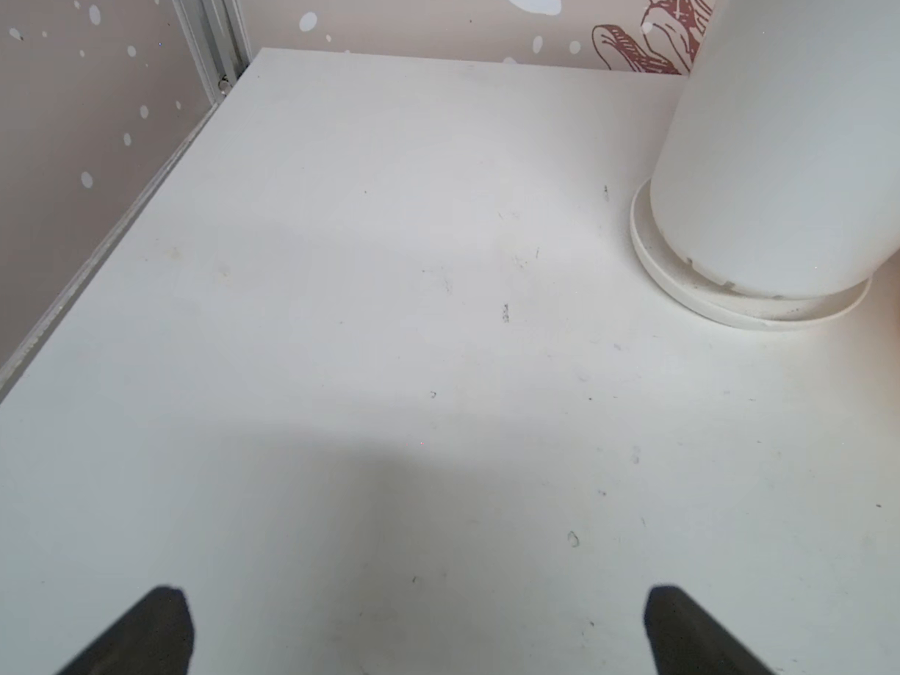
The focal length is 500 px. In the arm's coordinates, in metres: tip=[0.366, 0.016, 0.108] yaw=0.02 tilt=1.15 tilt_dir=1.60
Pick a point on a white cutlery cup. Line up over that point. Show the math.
White cutlery cup: pixel (858, 93)
Where the gripper would land: (429, 673)
Gap right in the image ≈ 0.142 m
Gap up in the image ≈ 0.133 m
Image right, in the arm's axes = (cos(yaw), sin(yaw)) = (cos(0.02), sin(0.02)) = (1.000, 0.020)
Image up, in the arm's axes = (-sin(yaw), cos(yaw)) = (-0.020, 1.000)
Move = gap right * image right + gap up * image up = 0.142 * (1.000, 0.020) + 0.133 * (-0.020, 1.000) = (0.139, 0.136) m
New position = tip + move = (0.366, 0.016) + (0.139, 0.136) = (0.505, 0.152) m
Distance to move = sqrt(0.139^2 + 0.136^2) = 0.194 m
Already lined up (within 0.02 m)? 0.194 >= 0.02, so no
